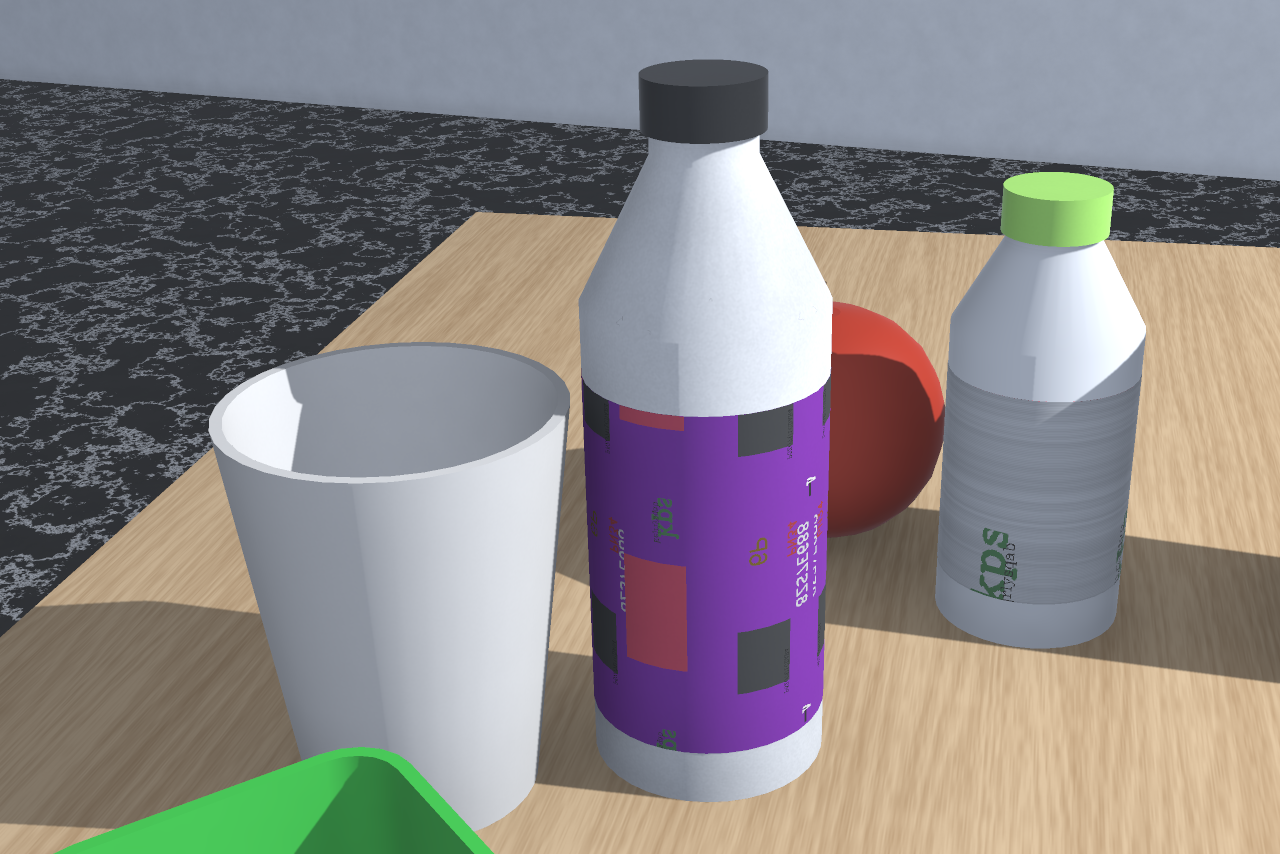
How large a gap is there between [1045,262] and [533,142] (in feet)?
11.934

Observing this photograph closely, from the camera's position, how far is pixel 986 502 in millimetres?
478

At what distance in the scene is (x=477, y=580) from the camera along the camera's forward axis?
0.380m

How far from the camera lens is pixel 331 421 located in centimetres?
43.3

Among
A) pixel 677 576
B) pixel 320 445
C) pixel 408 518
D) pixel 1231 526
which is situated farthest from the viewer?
pixel 1231 526

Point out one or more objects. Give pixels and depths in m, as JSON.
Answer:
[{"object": "cup", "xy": [408, 559], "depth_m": 0.369}]

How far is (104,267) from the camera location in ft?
10.466

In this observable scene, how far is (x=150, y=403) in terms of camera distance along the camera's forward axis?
2557 mm

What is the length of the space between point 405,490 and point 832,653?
0.582 ft

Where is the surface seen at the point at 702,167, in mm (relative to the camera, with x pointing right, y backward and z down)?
(14, -376, -59)

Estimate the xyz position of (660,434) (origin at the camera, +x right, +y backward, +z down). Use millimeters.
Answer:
(5, -386, 2)

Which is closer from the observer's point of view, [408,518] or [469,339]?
[408,518]

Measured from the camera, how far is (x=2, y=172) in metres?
3.872

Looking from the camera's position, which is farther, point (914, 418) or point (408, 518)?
point (914, 418)

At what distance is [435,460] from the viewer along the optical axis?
1.453ft

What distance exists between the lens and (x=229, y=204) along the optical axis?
3.576 meters

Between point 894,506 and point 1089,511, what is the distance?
76mm

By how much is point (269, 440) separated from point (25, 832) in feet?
0.387
